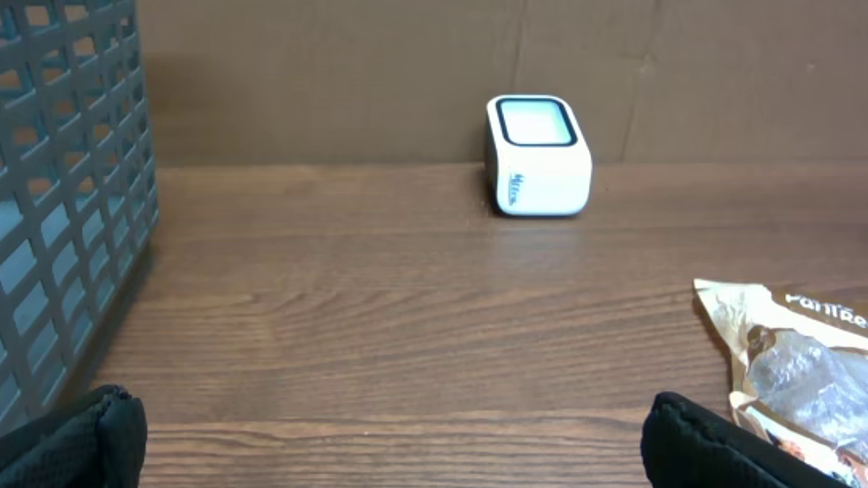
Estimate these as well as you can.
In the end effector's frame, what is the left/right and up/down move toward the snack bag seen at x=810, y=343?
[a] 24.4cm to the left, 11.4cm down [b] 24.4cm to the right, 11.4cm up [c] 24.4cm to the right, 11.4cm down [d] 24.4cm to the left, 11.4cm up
c
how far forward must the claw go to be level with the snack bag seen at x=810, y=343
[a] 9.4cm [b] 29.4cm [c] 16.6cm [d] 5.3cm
c
